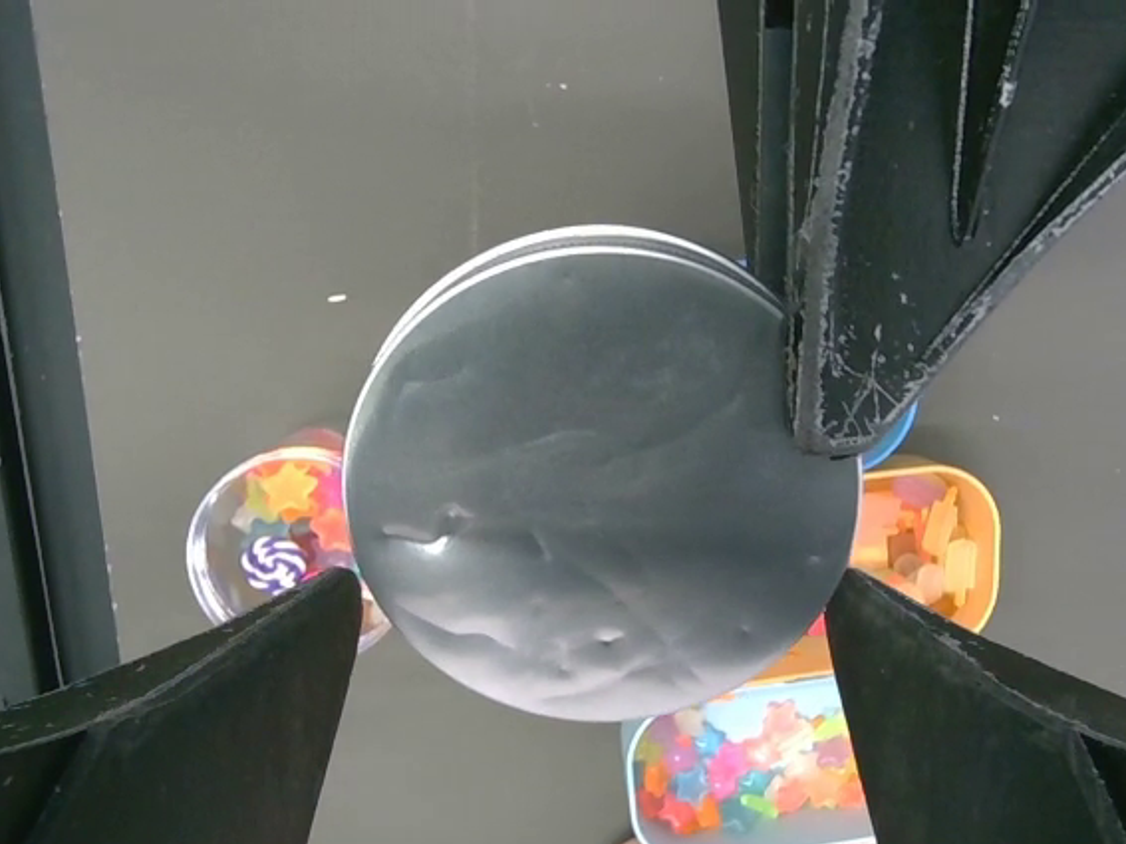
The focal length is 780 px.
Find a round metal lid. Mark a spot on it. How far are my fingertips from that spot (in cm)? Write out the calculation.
Where the fingertips would meet: at (591, 589), depth ≈ 14.9 cm
Round metal lid: at (596, 527), depth ≈ 12.4 cm
Forward = object depth − fingertip depth = 12.4 − 14.9 = -2.5 cm
Right of the fingertips ≈ 0.1 cm
Down from the fingertips ≈ -1.3 cm
Distance = √(forward² + right² + down²) = √((-2.5)² + 0.1² + (-1.3)²) = 2.8 cm
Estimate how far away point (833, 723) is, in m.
0.435
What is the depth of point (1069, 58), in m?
0.101
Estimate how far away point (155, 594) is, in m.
0.386
